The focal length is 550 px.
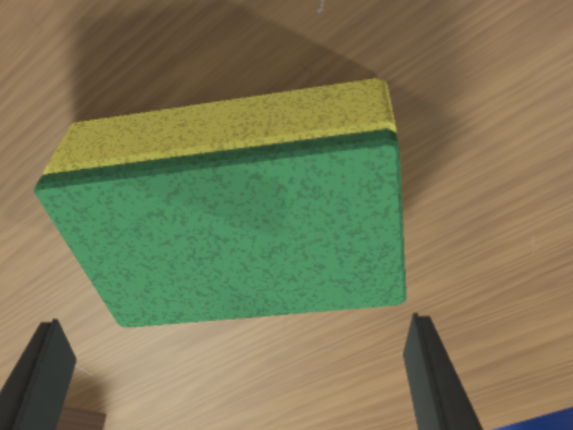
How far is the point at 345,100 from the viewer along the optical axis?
0.438 feet

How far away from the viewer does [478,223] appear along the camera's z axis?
172 mm

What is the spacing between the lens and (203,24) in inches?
5.26

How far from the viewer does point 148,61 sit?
140mm

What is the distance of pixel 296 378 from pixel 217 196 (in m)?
0.132

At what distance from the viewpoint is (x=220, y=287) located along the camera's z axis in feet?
0.497

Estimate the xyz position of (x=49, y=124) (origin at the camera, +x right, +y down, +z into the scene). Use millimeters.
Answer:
(-66, -25, 154)

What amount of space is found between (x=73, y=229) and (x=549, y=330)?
0.173 m

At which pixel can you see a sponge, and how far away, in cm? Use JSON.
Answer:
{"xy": [236, 206], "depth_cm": 13.2}

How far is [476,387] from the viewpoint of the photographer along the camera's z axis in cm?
23.5

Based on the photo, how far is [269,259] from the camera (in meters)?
0.143

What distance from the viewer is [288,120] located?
5.18 inches

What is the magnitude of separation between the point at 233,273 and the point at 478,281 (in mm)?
92

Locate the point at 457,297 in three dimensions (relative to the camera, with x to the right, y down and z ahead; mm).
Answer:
(61, 30, 196)
